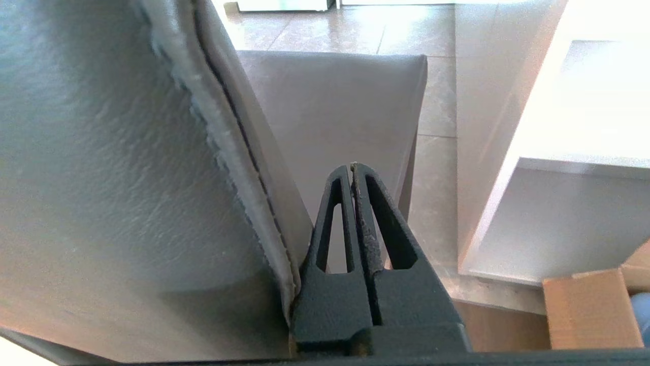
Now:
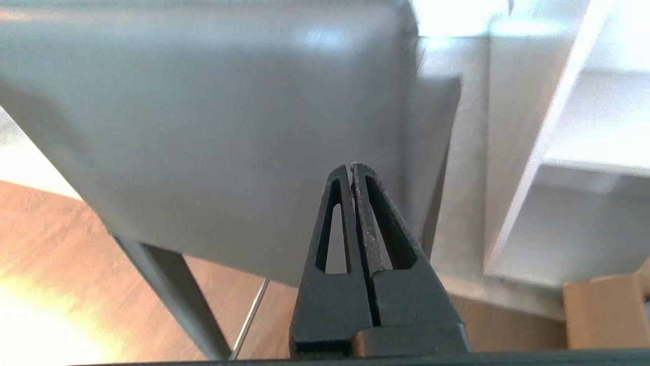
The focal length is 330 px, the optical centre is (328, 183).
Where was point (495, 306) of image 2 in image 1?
[472, 305]
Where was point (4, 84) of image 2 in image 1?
out of view
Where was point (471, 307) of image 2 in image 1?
hidden
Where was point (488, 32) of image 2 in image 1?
out of view
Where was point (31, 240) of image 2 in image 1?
out of view
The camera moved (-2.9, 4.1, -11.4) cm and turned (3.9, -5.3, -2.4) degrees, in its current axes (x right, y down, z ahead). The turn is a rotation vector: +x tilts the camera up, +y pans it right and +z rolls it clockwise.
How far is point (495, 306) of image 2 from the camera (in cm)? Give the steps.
Match in image 1: (472, 305)
Lens distortion: small
With the camera's turn undone = (472, 305) rotated by (-3.9, 5.3, 2.4) degrees = (509, 345)
Shift in y = 345 - 306 = 39 px
Pixels from centre = 345 - 183 = 162 px
Depth = (focal length · move down - pixels from centre · move ahead) / shift = (330 · 4.1 - 162 · (-11.4)) / 39 = (1353 - (-1846.8)) / 39 = 3199.8 / 39 = 82.0 cm
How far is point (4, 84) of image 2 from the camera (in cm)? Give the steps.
Match in image 1: out of view, so can't triangulate
Depth by eye ≈ 26.3 cm
